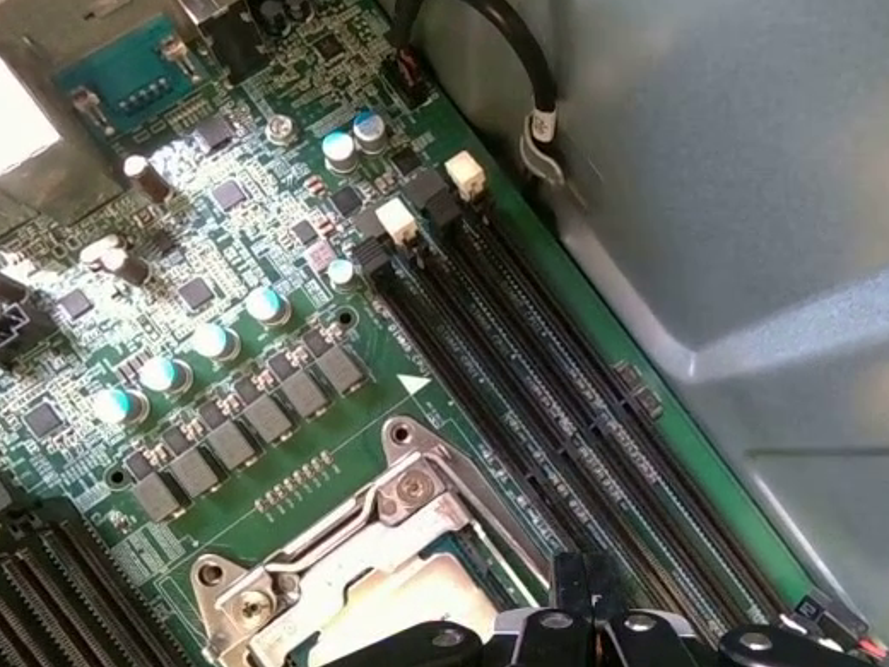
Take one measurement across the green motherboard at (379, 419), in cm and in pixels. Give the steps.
Real size: about 13.4 cm
Edge pixels: (142, 600), (577, 269)
Size in pixels = sqrt((577 - 142)^2 + (600 - 269)^2) = 547 px
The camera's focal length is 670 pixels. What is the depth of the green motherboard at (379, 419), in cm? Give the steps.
Distance = focal length * real size / size in pixels = 670 * 13.4 / 547 = 16.4 cm
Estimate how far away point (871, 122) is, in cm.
8.0
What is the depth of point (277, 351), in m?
0.17
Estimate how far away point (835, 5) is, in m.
0.07
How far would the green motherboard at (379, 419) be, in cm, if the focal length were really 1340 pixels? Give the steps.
Distance = focal length * real size / size in pixels = 1340 * 13.4 / 547 = 32.8 cm
